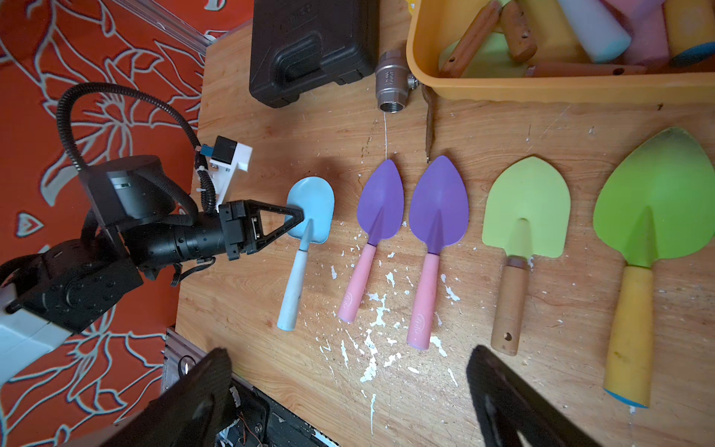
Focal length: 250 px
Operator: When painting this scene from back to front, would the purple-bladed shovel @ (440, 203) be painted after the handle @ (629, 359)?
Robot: no
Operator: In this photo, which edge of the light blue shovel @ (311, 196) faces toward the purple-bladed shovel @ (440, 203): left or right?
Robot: right
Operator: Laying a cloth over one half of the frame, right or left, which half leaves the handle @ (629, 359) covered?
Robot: right
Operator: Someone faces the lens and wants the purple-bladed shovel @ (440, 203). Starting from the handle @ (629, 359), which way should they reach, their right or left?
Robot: right
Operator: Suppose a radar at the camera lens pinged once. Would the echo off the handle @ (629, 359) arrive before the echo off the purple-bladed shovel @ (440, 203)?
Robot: yes
